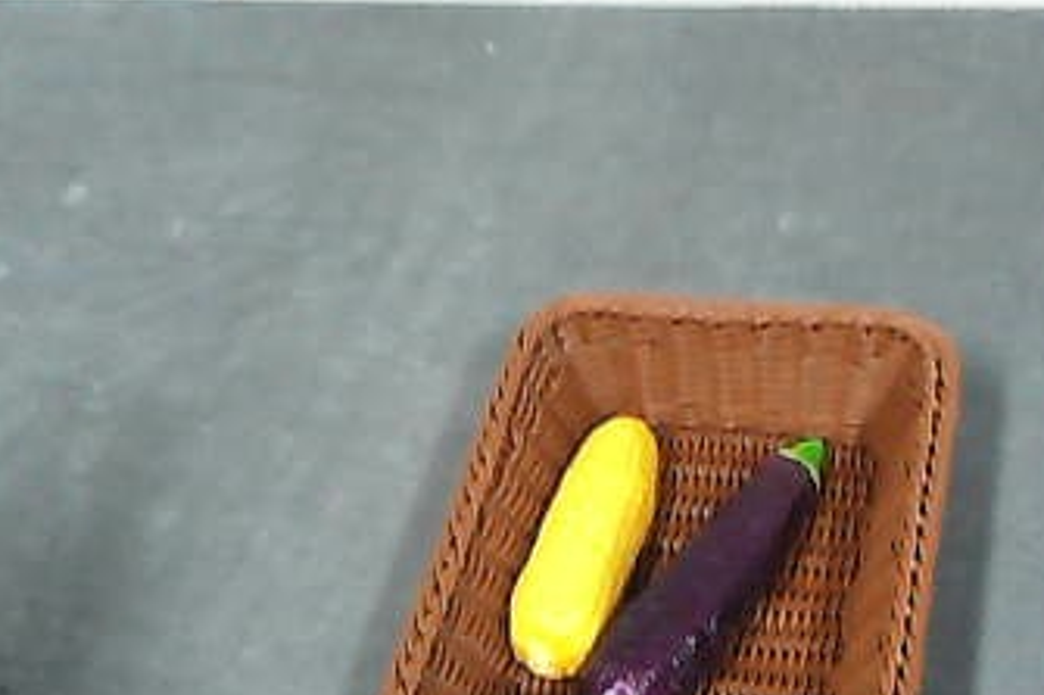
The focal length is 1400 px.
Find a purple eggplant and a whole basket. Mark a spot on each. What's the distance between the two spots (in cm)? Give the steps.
Purple eggplant: at (702, 587), depth ≈ 54.4 cm
Whole basket: at (886, 568), depth ≈ 53.3 cm
Gap across the image ≈ 7.0 cm
Depth gap = 54.4 − 53.3 = 1.1 cm
Distance = √(gap across the image² + depth gap²) = √(7.0² + 1.1²) = 7.1 cm
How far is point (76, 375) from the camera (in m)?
0.72
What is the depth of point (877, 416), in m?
0.60
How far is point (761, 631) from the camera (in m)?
0.57
